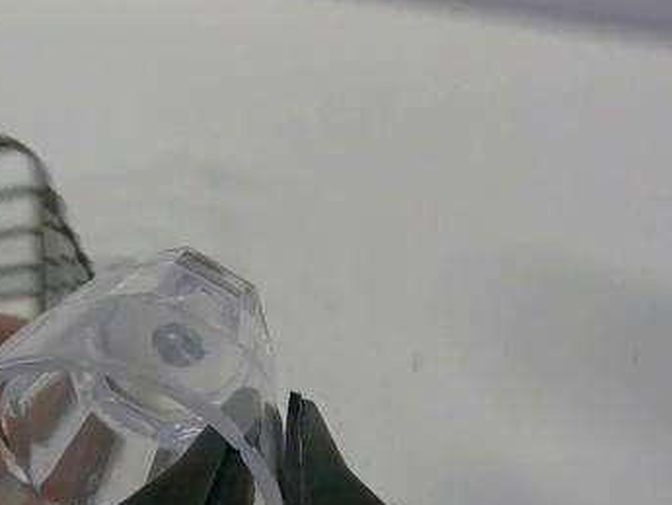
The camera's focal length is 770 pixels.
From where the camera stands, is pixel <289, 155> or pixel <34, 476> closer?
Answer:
Pixel <34, 476>.
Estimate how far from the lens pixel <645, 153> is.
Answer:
Approximately 432 millimetres.
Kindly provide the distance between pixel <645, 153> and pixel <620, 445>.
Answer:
Approximately 161 millimetres.
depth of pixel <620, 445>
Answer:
Approximately 375 millimetres.
